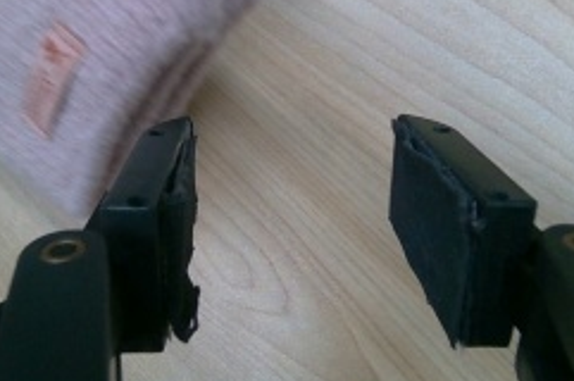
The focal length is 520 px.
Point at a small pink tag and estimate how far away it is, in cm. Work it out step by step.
Position in the image: (60, 55)
Opposite edges: (33, 71), (69, 85)
Apparent size = √((69 − 33)² + (85 − 71)²) = 39 px
True size ≈ 1.1 cm
Depth = focal length × true size / apparent size = 520 × 1.1 / 39 = 14.7 cm
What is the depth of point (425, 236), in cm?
8.7
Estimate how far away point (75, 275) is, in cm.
6.3
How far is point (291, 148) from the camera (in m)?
0.171
